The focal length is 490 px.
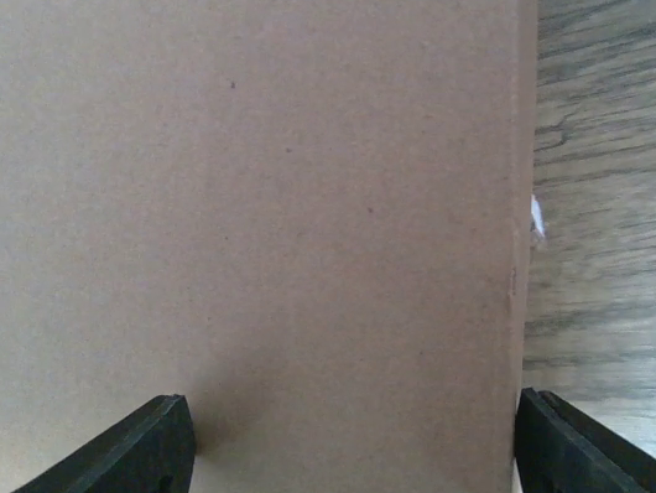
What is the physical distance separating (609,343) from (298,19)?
0.110m

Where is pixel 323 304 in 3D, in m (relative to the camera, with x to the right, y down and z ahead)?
(-0.001, 0.011, 0.089)

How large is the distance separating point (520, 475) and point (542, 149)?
0.083 metres

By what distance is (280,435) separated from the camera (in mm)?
92

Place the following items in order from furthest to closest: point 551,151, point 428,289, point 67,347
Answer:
point 551,151, point 67,347, point 428,289

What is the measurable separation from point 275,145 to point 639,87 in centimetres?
9.7

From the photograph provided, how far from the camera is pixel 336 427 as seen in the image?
3.50 inches

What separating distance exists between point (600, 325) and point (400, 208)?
0.076 meters

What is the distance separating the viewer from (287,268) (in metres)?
0.091

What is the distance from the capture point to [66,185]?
0.107 meters

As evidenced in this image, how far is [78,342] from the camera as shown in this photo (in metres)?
0.106

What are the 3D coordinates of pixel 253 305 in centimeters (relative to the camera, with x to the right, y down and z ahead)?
(-1.4, 1.1, 9.3)

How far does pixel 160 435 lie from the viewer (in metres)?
0.079

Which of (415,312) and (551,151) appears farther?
(551,151)

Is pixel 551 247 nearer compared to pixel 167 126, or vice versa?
pixel 167 126

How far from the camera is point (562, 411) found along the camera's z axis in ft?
0.255

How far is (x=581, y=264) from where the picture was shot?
12.6 cm

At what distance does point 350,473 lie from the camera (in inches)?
3.48

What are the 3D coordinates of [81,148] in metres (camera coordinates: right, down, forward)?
(-0.053, -0.021, 0.106)

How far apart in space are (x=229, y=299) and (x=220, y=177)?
0.078 feet

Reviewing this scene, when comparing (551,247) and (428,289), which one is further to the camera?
(551,247)

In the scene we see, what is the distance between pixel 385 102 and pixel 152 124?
1.90 inches

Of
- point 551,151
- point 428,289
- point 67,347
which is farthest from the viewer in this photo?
point 551,151
